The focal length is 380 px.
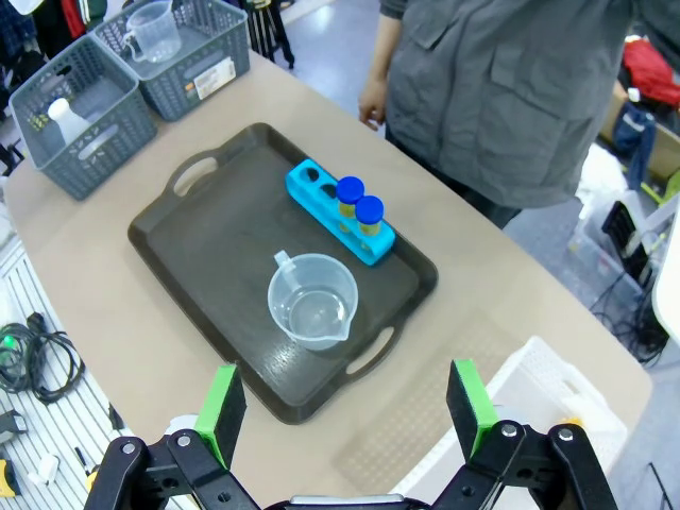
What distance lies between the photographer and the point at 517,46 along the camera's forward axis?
1.367 feet

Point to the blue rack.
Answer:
[320, 196]

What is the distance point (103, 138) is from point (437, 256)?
22.13 inches

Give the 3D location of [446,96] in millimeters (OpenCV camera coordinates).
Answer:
(165, -259, 548)

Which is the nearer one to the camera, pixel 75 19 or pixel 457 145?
pixel 457 145

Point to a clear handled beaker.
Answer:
(310, 303)

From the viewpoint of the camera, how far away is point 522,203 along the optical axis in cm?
62.3

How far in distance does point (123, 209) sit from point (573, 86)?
2.324 feet

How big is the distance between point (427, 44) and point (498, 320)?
1.381 feet

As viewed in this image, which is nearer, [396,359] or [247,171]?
[396,359]

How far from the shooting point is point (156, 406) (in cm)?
46.5

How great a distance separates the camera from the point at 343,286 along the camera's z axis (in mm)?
445

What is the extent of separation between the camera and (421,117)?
2.022 feet

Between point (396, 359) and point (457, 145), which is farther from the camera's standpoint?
point (457, 145)

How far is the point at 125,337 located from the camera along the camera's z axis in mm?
498

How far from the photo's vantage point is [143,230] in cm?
54.7

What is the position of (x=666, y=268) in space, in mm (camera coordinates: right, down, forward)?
(730, 14, 643)

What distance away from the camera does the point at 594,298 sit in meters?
1.43

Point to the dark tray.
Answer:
[214, 267]

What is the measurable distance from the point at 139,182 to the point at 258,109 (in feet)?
0.81
